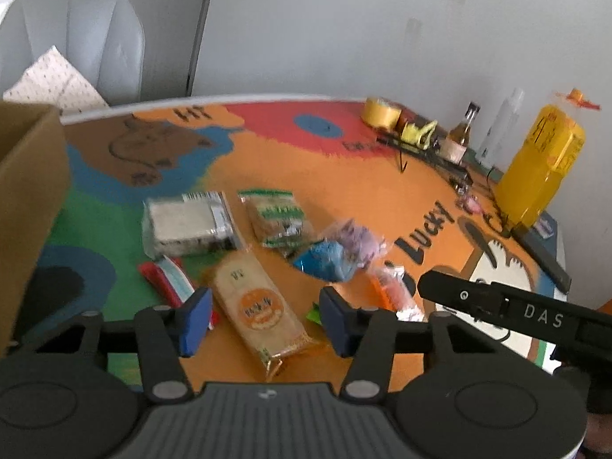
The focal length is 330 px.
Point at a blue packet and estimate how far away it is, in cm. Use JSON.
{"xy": [325, 261], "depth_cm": 26.3}
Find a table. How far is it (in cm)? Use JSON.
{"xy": [358, 194], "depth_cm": 40.7}
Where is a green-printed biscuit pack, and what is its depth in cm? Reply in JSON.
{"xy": [276, 215], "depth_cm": 29.3}
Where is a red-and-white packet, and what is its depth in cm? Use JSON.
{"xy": [168, 279], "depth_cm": 21.9}
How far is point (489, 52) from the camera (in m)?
0.698
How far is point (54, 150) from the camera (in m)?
0.205
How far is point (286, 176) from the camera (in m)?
0.396
